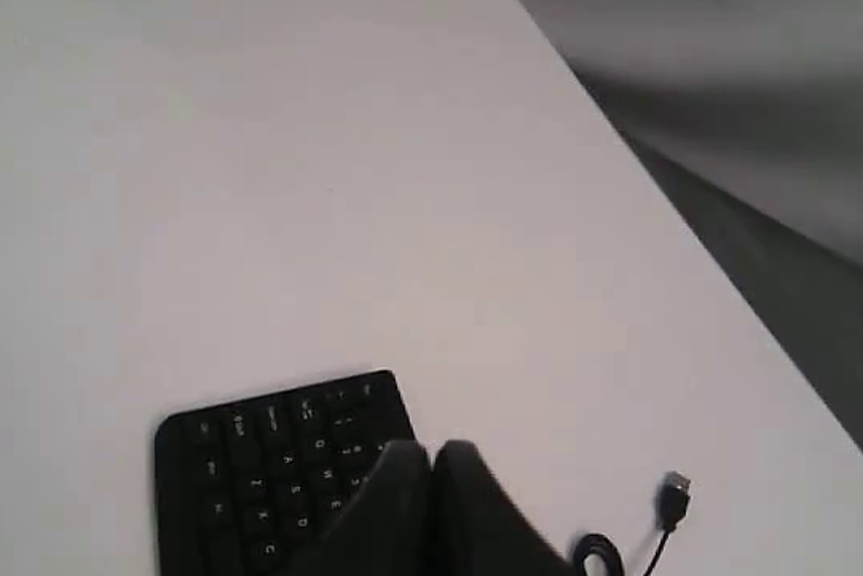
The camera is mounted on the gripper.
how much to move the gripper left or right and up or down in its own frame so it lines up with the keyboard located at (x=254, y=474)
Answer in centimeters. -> left by 8.9 cm, down by 15.4 cm
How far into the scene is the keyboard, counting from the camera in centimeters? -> 42.7 cm
